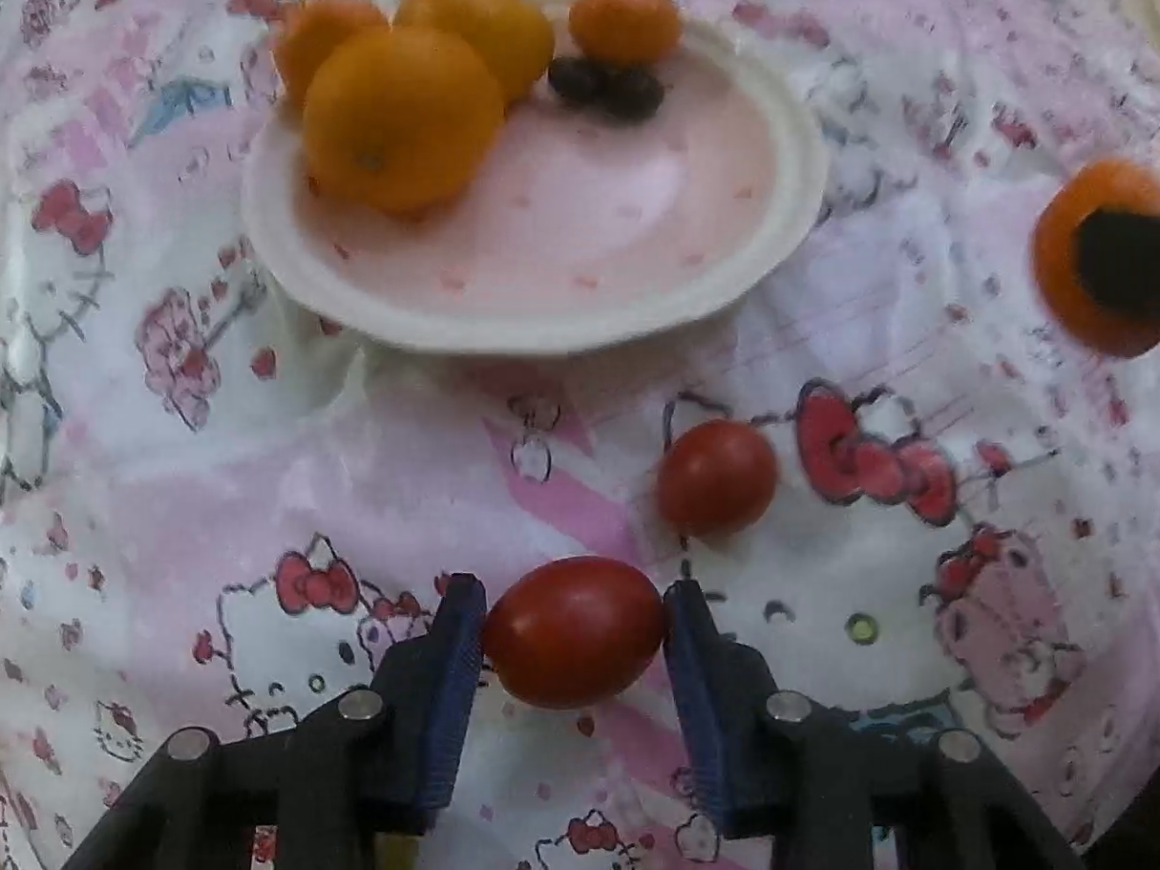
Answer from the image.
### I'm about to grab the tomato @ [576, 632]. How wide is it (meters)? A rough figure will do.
0.04 m

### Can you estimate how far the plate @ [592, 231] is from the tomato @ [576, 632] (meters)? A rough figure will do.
0.13 m

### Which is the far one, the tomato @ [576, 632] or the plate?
The plate

